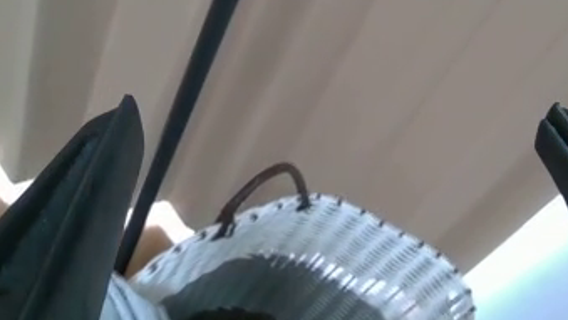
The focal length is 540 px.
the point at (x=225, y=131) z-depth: 40 inches
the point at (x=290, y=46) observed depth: 35 inches
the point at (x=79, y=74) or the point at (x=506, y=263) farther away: the point at (x=506, y=263)
